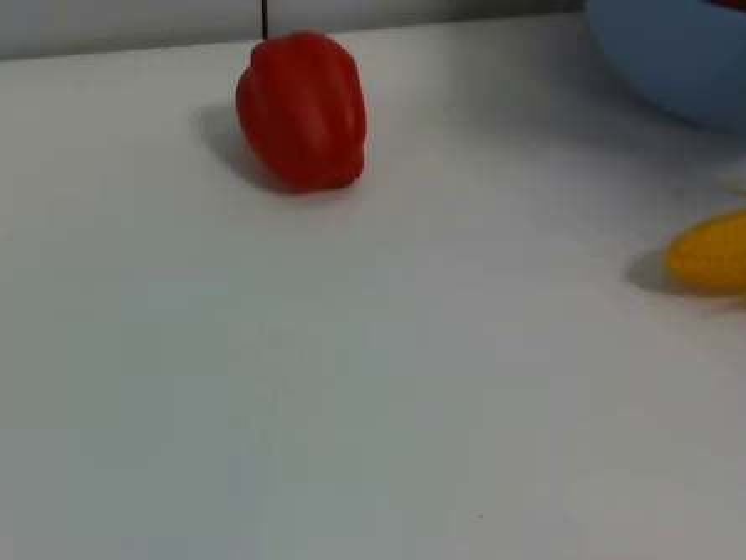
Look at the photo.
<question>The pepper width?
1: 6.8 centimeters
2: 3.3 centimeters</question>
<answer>1</answer>
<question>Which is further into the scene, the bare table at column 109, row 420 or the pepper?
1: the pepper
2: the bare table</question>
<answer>1</answer>
